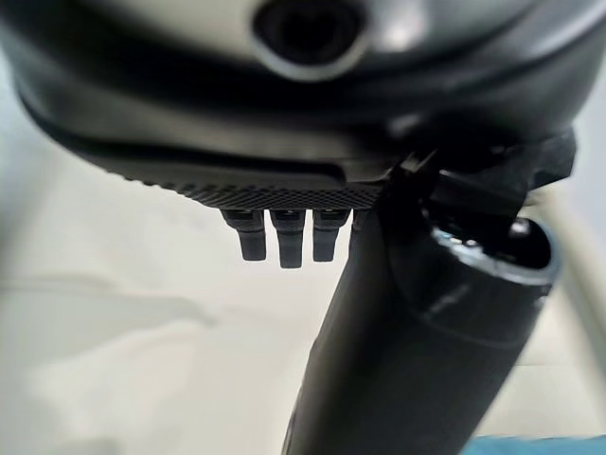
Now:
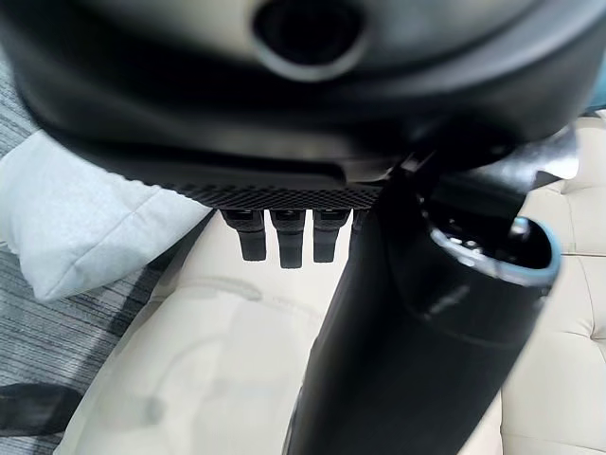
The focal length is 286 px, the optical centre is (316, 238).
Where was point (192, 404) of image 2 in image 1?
[56, 431]
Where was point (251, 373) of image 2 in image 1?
[124, 380]
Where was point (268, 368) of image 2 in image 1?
[145, 369]
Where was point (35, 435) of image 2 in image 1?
out of view
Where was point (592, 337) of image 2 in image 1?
hidden
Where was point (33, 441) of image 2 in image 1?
out of view
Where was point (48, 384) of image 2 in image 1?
out of view
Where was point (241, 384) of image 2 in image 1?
[114, 394]
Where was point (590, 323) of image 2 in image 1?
hidden
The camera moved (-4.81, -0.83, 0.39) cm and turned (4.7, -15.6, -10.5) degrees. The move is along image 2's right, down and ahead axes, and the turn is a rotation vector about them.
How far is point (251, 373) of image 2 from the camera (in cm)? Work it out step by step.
In image 1: (124, 380)
Lens distortion: small
With the camera's turn undone = (124, 380) rotated by (-4.7, 15.6, 10.5) degrees = (195, 361)
Disparity in x = 195 - 251 = -56 px
Pixels from centre = 195 - 316 = -121 px
Depth = (focal length · move right - pixels from centre · move ahead) / disparity = (286 · (-4.81) - (-121) · 0.39) / (-56) = (-1375.66 - (-47.19)) / (-56) = -1328.47 / (-56) = 23.7 cm
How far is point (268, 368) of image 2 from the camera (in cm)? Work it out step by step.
In image 1: (145, 369)
Lens distortion: small
With the camera's turn undone = (145, 369) rotated by (-4.7, 15.6, 10.5) degrees = (213, 356)
Disparity in x = 213 - 268 = -55 px
Pixels from centre = 213 - 316 = -103 px
Depth = (focal length · move right - pixels from centre · move ahead) / disparity = (286 · (-4.81) - (-103) · 0.39) / (-55) = (-1375.66 - (-40.17)) / (-55) = -1335.49 / (-55) = 24.3 cm
